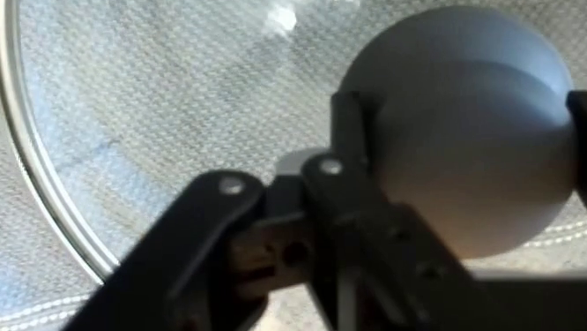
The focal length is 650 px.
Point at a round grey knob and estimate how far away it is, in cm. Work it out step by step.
Pixel: (466, 84)
Endpoints: (429, 10), (513, 248)
Size in the image = sqrt((513 - 429)^2 + (248 - 10)^2) = 252 px
Physical size ≈ 6.0 cm
Distance from the camera = focal length * physical size / size in the image = 650 * 6.0 / 252 = 15.5 cm
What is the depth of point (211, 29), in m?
0.288
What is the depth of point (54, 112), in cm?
30.5
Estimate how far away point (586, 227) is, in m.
0.331
